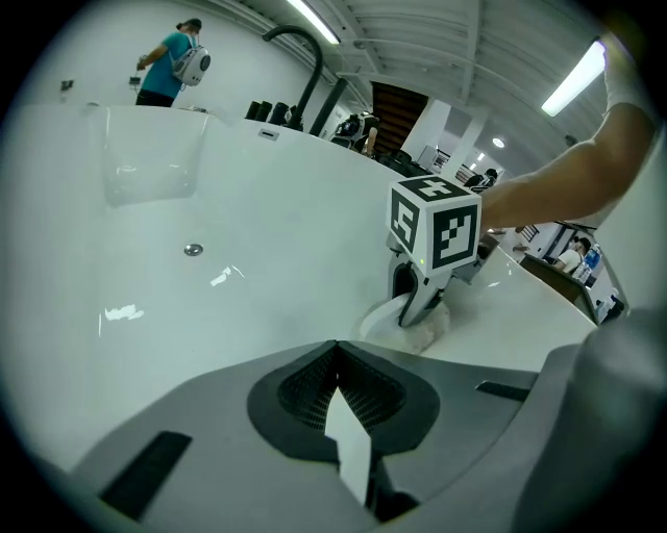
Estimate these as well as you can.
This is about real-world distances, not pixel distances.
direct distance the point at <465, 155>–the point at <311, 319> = 319.2 cm.
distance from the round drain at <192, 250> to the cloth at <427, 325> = 68.4 cm.
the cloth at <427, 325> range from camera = 21.2 cm.
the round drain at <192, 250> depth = 43.6 cm.
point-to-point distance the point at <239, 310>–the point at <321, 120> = 54.8 cm.
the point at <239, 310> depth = 37.9 cm.
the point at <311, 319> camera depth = 37.3 cm.
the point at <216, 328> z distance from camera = 31.6 cm.
